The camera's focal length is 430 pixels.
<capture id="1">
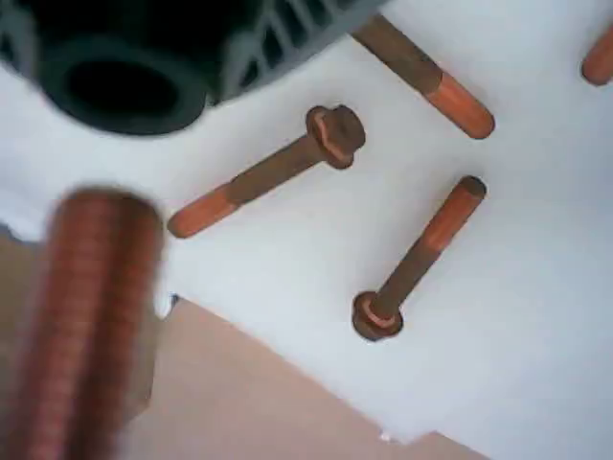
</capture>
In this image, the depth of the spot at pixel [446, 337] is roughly 11 inches.
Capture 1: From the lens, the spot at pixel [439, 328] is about 10 inches away.
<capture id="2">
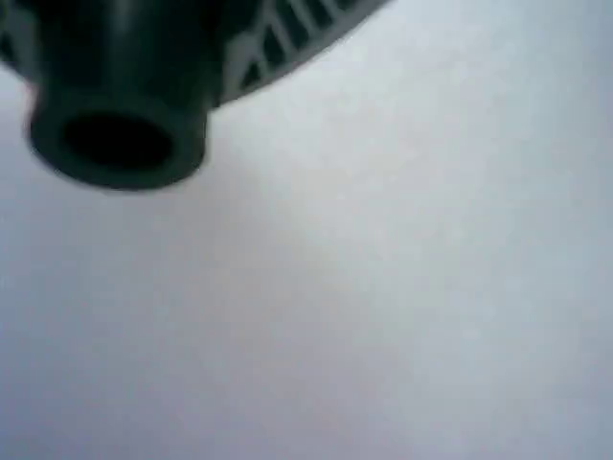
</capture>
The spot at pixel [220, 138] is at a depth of 5 inches.
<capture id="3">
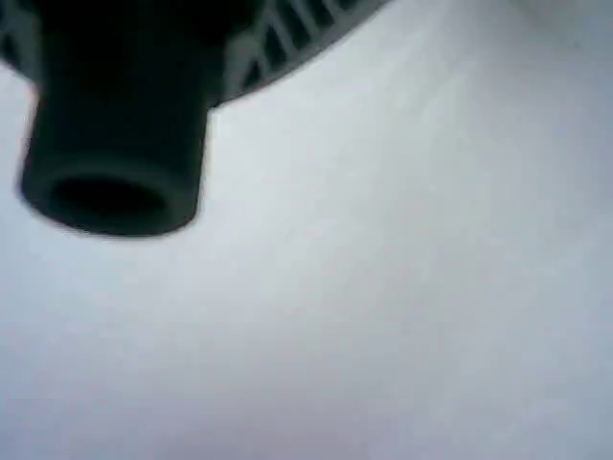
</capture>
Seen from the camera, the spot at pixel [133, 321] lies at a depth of 10 inches.
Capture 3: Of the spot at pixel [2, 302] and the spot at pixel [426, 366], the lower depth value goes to the spot at pixel [2, 302].
